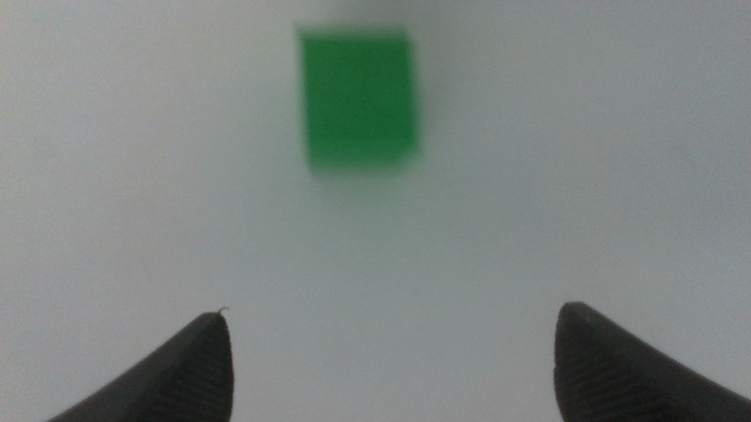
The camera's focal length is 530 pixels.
Operator: Is my end effector aligned on the small matte green cube located at (356, 63) inside 0.024 meters? Write 1 for yes and 0 for no.
Robot: 0
Operator: Does the TCP fall short of the small matte green cube located at (356, 63) after 0.09 meters along its heading? Write 1 for yes and 0 for no.
Robot: 1
